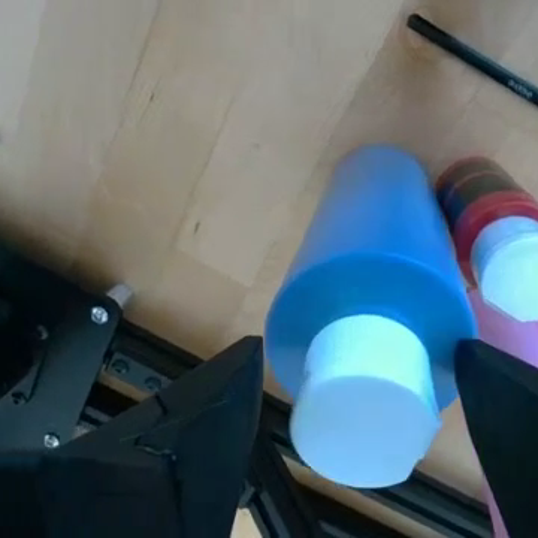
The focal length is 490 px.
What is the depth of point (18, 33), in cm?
22.3
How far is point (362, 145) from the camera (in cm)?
22.5
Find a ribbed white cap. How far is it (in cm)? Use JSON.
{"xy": [365, 416], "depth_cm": 8.9}
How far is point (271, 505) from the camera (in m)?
0.235
